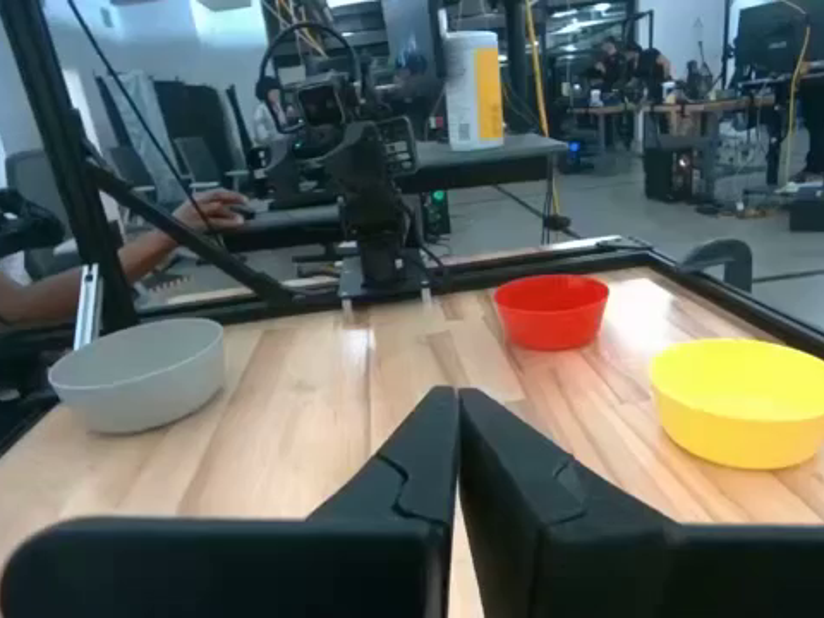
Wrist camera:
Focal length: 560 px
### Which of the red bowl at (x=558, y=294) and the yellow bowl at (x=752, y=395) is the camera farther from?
The red bowl.

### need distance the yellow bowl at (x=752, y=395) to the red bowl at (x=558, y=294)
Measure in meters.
0.23 m.

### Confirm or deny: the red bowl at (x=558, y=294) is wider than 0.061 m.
Yep.

